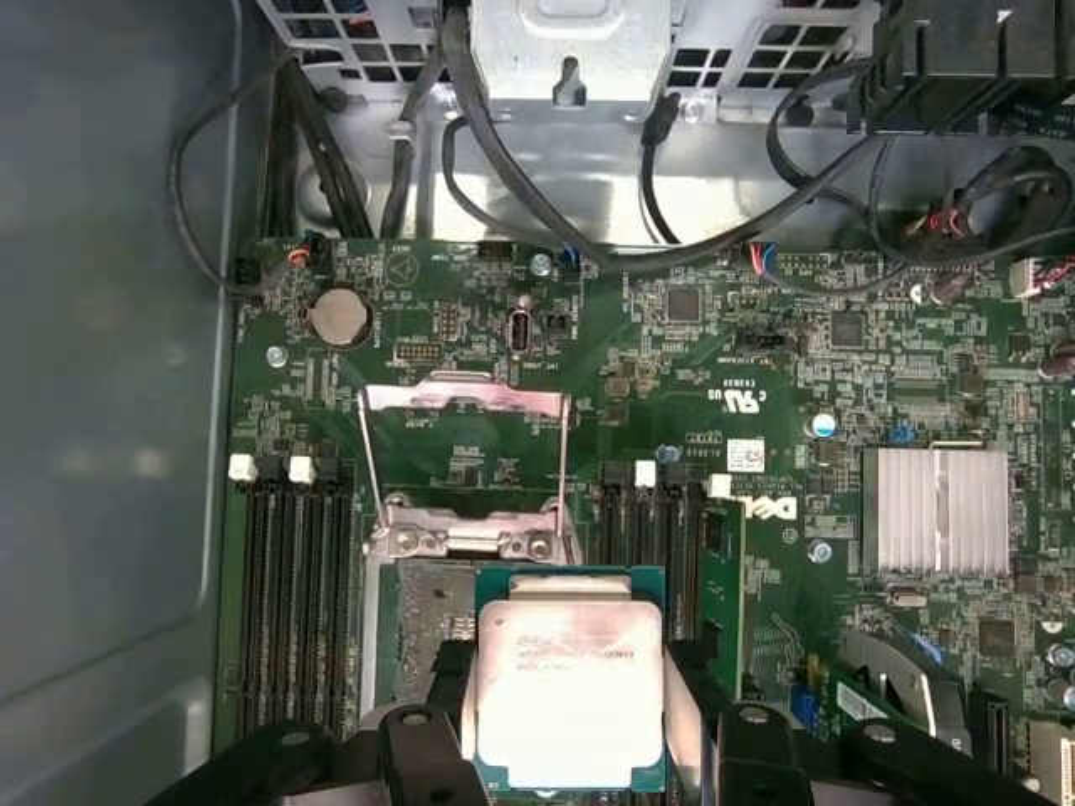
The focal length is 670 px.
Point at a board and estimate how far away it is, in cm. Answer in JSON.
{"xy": [699, 368], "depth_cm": 23.6}
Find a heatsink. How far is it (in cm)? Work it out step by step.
Position in the image: (934, 504)
Edges: (864, 512), (1008, 512)
Span in the image = 1008 − 864 = 144 px
Actual span ≈ 4.6 cm
Distance = focal length × actual span ÷ span in the image = 670 × 4.6 ÷ 144 = 21.4 cm
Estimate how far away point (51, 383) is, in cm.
15.6
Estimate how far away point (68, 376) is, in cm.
16.1
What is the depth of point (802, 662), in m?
0.229
